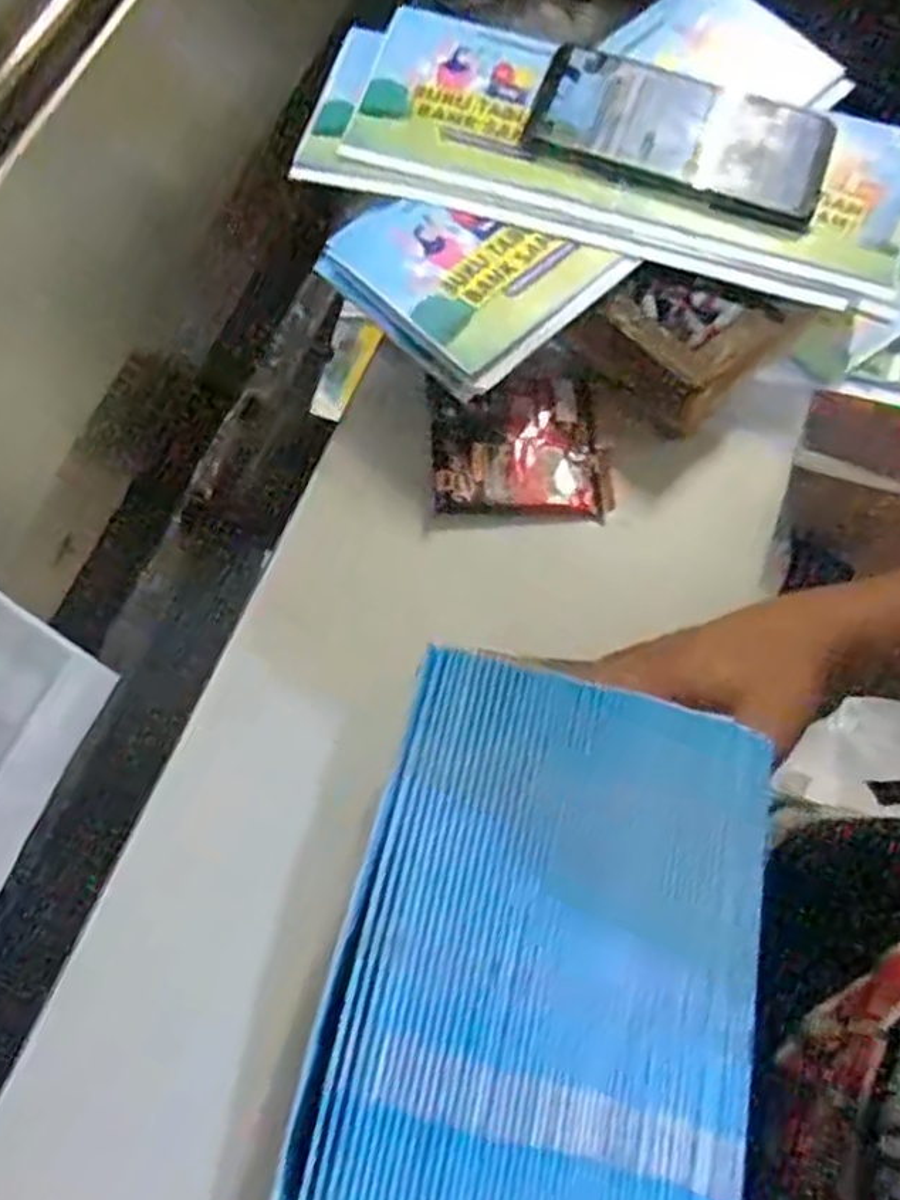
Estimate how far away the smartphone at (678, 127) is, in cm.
50.8
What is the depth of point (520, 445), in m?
0.493
